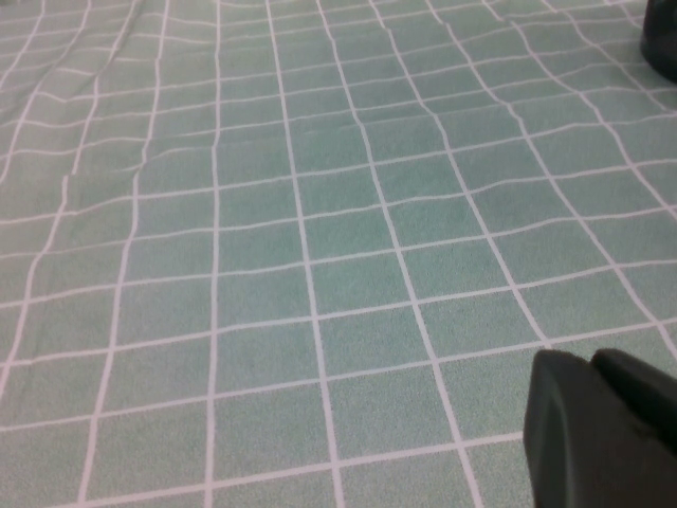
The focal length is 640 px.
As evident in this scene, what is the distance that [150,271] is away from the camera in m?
0.33

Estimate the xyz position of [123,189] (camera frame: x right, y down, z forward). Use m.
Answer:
(-0.126, -0.043, 0.382)

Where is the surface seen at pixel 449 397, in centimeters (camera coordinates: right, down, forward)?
(4.6, 5.4, 25.7)

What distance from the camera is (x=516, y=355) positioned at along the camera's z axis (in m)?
0.27

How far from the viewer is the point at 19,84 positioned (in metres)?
0.50

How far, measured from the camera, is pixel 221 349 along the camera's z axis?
286 mm

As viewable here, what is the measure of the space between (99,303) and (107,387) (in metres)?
0.05

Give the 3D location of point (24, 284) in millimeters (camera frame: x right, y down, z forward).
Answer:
(-157, 11, 327)

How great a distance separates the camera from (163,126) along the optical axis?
43.8 centimetres

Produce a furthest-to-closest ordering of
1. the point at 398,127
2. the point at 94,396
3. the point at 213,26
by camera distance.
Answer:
the point at 213,26 → the point at 398,127 → the point at 94,396

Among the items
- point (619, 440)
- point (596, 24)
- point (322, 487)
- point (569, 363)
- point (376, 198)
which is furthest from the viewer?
point (596, 24)

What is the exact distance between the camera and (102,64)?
516 mm

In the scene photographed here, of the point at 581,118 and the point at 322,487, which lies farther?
the point at 581,118

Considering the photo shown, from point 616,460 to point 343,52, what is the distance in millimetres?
474

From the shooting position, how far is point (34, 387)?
280 mm

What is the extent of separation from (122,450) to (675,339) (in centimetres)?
23.0

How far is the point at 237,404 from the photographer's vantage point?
0.866 feet

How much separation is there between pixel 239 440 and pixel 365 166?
0.633 ft

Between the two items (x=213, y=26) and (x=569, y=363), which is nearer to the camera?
(x=569, y=363)

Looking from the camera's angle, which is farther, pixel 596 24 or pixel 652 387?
pixel 596 24

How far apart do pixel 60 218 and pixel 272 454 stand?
204mm

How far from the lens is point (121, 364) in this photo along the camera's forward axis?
28.5cm

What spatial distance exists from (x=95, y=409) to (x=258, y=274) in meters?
0.10
